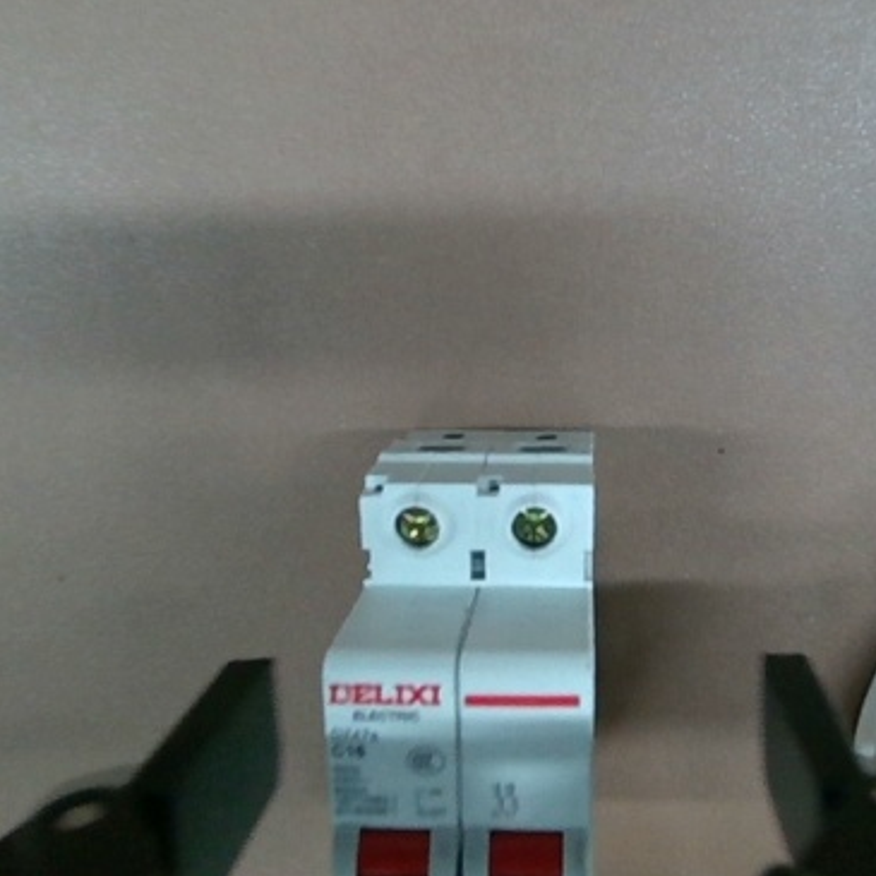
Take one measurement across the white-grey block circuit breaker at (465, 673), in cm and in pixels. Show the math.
True size ≈ 3.5 cm
Endpoints: (322, 673), (594, 673)
Size in the image = 594 − 322 = 272 px
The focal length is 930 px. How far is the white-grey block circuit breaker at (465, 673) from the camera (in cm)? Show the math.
Depth = focal length × true size / size in the image = 930 × 3.5 / 272 = 12.0 cm
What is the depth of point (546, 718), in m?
0.121
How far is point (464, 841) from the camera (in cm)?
12.2
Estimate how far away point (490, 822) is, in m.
0.122
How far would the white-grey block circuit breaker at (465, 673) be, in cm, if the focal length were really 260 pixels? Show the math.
Depth = focal length × true size / size in the image = 260 × 3.5 / 272 = 3.3 cm
